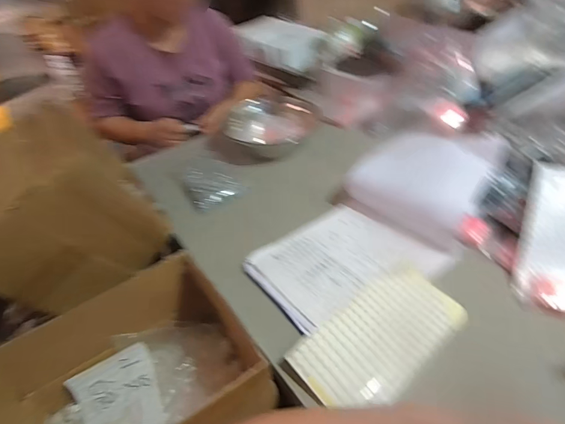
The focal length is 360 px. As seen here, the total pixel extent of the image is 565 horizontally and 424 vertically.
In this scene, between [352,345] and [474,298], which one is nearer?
[352,345]

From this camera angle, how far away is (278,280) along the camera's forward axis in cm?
57.4

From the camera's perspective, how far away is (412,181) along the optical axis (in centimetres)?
66.3

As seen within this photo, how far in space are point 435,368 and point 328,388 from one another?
13.9cm

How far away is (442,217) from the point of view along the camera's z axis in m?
0.630

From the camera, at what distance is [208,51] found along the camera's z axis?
993 millimetres

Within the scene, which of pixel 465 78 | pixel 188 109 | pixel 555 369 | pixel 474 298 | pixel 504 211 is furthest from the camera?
pixel 188 109

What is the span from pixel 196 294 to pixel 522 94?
27.58 inches

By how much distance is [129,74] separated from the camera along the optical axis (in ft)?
3.304

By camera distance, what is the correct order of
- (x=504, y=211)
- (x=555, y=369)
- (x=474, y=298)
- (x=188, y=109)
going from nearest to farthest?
1. (x=555, y=369)
2. (x=474, y=298)
3. (x=504, y=211)
4. (x=188, y=109)

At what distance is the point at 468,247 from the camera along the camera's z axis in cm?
59.1

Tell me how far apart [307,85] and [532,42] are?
0.670 m

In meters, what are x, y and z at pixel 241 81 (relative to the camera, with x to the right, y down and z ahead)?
(-0.127, -0.403, 1.113)

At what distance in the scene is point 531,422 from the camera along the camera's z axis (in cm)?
30.1

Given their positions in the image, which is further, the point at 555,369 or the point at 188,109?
the point at 188,109

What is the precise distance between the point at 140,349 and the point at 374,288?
1.286 feet

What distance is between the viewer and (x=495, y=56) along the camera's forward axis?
860 millimetres

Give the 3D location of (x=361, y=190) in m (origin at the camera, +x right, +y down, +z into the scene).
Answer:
(0.146, -0.040, 0.668)

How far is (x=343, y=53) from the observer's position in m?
1.186

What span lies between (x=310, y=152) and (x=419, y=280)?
0.447 meters

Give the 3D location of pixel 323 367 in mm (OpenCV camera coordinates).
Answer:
(52, 197, 455)

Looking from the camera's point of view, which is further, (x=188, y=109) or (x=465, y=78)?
(x=188, y=109)

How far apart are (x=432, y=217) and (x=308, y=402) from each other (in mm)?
376
